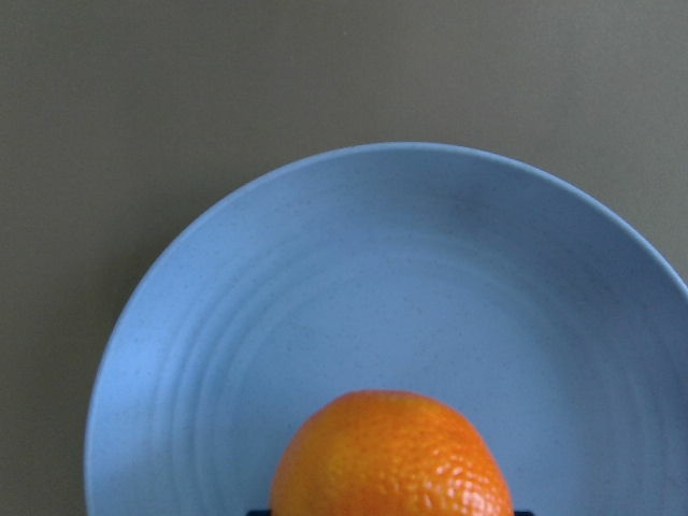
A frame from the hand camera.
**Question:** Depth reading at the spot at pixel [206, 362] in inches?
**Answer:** Roughly 7.8 inches.

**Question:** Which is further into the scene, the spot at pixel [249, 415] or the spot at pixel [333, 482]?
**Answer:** The spot at pixel [249, 415].

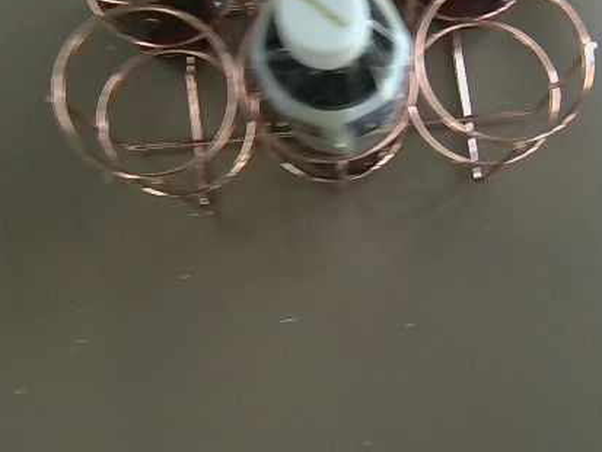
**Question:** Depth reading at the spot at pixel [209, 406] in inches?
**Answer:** Roughly 17.6 inches.

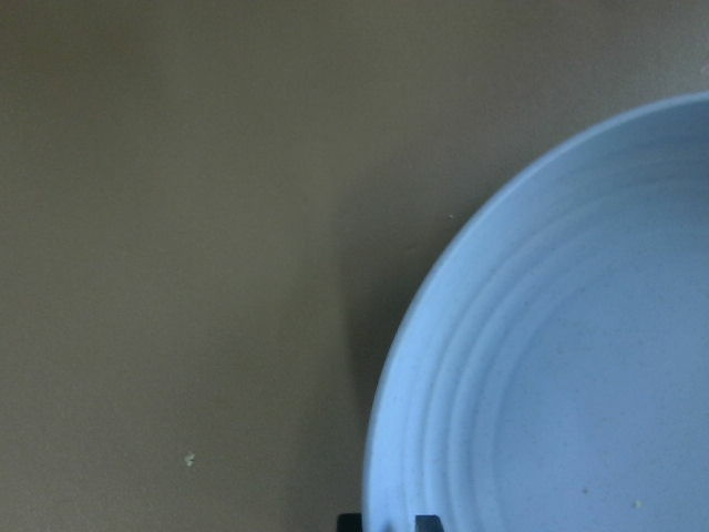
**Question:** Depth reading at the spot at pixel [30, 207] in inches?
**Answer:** Roughly 6.3 inches.

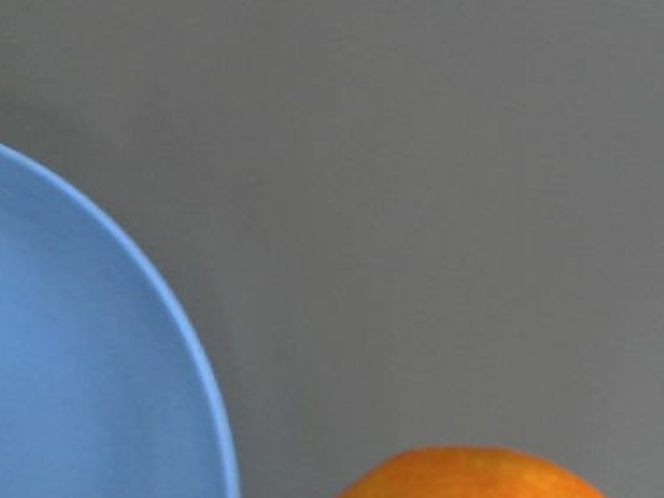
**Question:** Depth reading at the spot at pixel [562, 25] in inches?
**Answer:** Roughly 9.2 inches.

